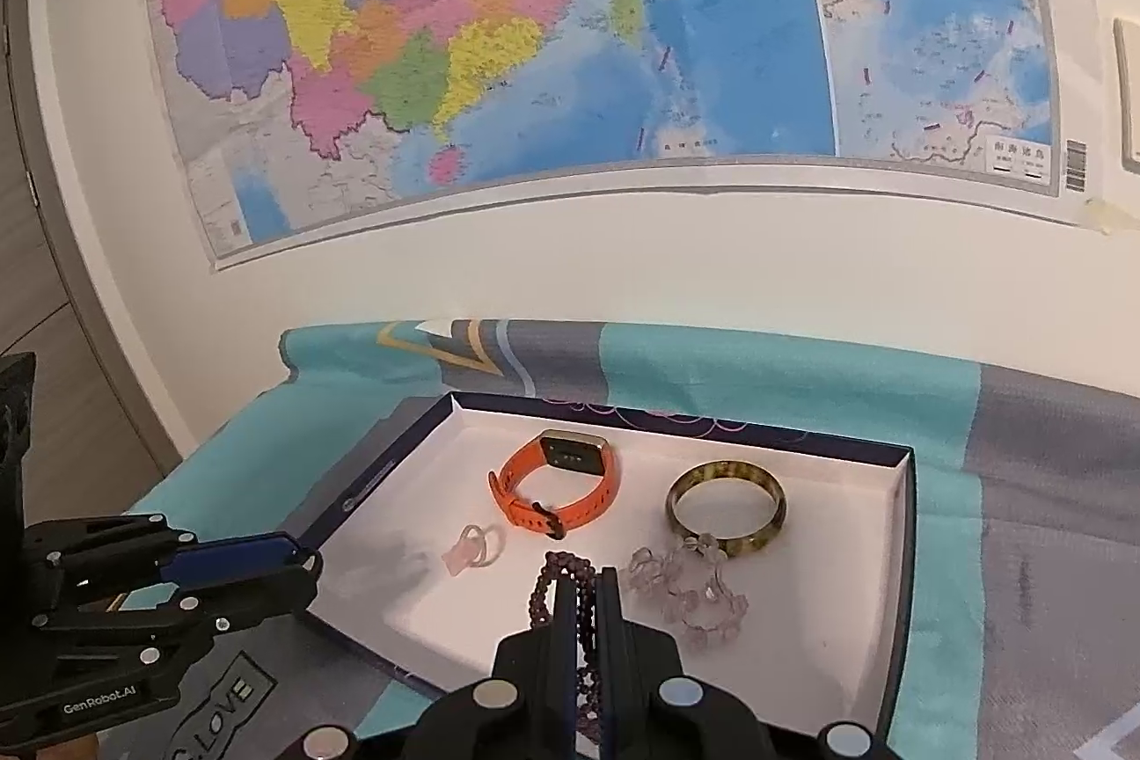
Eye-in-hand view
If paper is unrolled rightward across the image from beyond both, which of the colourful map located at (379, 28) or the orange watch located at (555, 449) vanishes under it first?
the colourful map

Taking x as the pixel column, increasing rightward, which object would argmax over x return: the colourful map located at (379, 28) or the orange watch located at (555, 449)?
the orange watch

